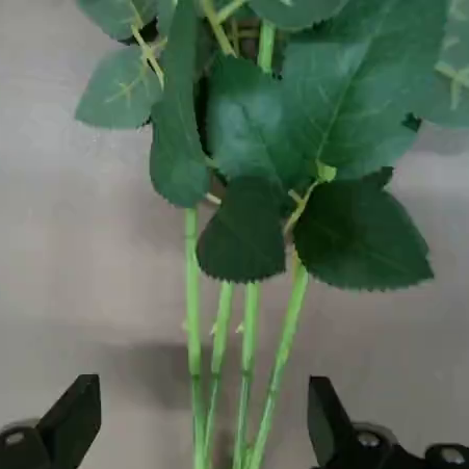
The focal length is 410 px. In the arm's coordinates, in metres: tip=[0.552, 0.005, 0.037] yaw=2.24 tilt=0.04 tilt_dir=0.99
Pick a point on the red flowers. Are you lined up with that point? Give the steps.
Red flowers: at (246, 344)
Spot straight below the gripper: (210, 350)
Error right in the image ≈ 0.017 m
Error up in the image ≈ 0.004 m
Image right, in the arm's axes = (cos(yaw), sin(yaw)) = (cos(2.24), sin(2.24)) = (-0.620, 0.784)
Image up, in the arm's axes = (-sin(yaw), cos(yaw)) = (-0.784, -0.620)
Move = error right × image right + error up × image up = 0.017 × (-0.620, 0.784) + 0.004 × (-0.784, -0.620) = (-0.014, 0.011) m
New position = tip + move = (0.552, 0.005) + (-0.014, 0.011) = (0.538, 0.016) m
Length of the move = √((-0.014)² + 0.011²) = 0.018 m
Lined up (within 0.02 m)? 0.018 < 0.02, so yes
